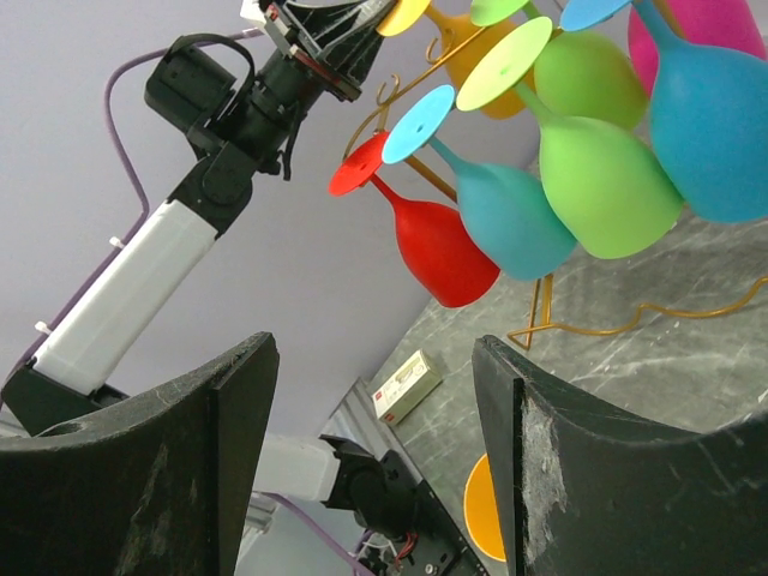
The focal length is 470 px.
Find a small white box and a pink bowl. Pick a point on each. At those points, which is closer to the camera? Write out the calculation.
Small white box: pixel (417, 377), depth: about 69.2 cm
Pink bowl: pixel (715, 23), depth: about 32.3 cm
Depths: 32.3 < 69.2
Answer: pink bowl
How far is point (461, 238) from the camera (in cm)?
44.3
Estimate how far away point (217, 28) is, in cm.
62.7
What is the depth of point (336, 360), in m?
0.83
